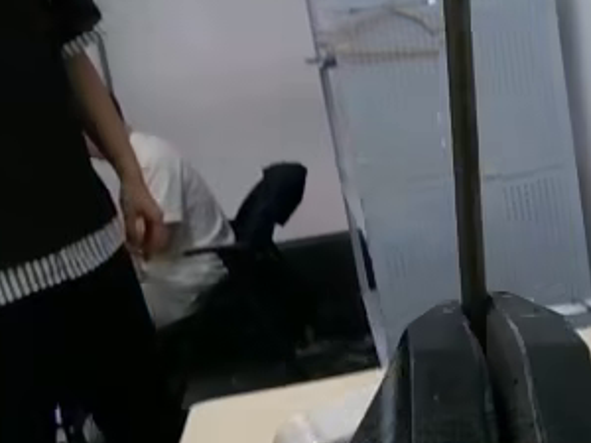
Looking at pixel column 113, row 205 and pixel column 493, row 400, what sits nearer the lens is pixel column 493, row 400.
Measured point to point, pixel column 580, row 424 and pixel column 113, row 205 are 1126 millimetres apart.
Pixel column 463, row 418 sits 67 millimetres from the camera.
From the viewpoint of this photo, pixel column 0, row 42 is 1022 millimetres away.
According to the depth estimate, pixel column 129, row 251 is 1188 millimetres from the camera.
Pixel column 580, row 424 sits 66 millimetres from the camera.
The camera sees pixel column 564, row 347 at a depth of 75 millimetres.
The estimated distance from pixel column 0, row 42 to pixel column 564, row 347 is 1050 millimetres.
